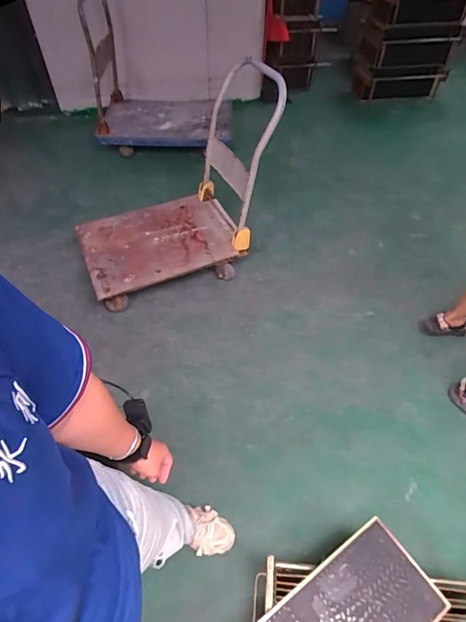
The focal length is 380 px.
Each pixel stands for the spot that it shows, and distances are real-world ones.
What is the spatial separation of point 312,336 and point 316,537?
0.740 metres

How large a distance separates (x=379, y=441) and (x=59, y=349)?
1.264 m

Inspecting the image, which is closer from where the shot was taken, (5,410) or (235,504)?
(5,410)

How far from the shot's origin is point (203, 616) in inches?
40.67

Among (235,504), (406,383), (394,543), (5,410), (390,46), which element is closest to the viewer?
(5,410)

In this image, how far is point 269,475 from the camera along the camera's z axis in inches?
49.88

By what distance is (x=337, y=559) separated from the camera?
933 millimetres

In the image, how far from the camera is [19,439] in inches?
9.12

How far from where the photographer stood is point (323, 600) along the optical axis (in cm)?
88.3

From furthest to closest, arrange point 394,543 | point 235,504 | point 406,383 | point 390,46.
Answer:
1. point 390,46
2. point 406,383
3. point 235,504
4. point 394,543

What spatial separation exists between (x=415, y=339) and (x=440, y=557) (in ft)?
2.524

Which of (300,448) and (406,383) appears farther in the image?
(406,383)

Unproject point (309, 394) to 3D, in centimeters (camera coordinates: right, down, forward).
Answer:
(29.1, 31.7, 145.3)

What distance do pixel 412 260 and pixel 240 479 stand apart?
49.27 inches

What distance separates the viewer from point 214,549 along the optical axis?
110.0 cm

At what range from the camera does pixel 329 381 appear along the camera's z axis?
4.875ft

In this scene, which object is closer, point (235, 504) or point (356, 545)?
point (356, 545)

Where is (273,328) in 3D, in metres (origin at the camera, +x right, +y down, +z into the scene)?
(0.174, 0.076, 1.628)

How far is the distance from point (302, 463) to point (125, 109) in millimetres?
2396

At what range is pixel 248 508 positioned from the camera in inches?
47.04

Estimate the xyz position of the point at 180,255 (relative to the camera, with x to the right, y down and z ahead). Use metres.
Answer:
(-0.225, -0.239, 1.641)

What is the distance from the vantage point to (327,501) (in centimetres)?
120.6

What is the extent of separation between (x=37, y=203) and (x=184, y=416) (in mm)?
1572
